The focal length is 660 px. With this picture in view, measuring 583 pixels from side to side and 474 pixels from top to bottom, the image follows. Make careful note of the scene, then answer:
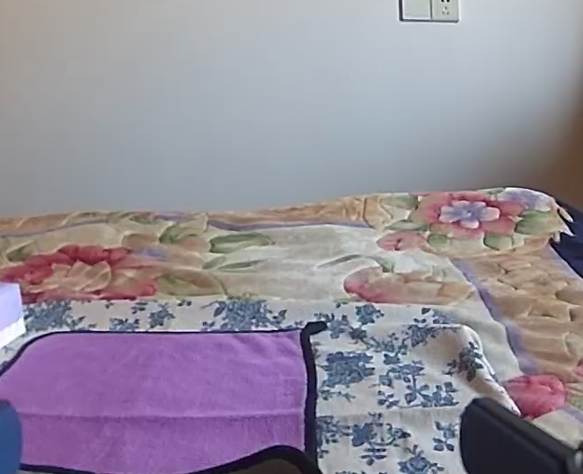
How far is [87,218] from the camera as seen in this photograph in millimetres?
1061

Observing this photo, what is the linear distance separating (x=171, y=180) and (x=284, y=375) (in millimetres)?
1292

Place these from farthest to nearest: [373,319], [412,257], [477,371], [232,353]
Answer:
[412,257]
[373,319]
[232,353]
[477,371]

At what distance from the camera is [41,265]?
34.93 inches

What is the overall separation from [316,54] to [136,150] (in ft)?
1.760

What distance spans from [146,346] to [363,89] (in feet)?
4.067

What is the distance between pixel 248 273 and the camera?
83.6 centimetres

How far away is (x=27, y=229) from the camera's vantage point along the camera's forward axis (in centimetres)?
102.8

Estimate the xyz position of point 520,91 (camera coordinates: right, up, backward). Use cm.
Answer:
(61.2, 38.6, -167.1)

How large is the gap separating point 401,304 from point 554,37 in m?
1.242

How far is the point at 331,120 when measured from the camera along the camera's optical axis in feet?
5.583

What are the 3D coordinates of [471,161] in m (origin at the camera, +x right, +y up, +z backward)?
(0.479, 0.201, -1.723)

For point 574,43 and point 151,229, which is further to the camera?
point 574,43

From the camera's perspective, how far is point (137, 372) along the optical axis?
52.4cm

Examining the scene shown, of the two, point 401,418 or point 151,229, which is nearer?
point 401,418

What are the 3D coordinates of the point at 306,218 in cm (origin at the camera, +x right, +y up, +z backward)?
(2.4, 2.9, -102.3)

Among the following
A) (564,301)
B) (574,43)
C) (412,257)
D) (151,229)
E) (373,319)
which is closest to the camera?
(373,319)

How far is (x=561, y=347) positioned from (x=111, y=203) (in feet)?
4.593

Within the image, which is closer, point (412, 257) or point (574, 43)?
point (412, 257)

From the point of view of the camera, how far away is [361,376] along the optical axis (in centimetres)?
52.3

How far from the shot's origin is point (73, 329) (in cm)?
63.3

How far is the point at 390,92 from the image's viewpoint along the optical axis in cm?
168.1

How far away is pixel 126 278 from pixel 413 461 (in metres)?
0.527
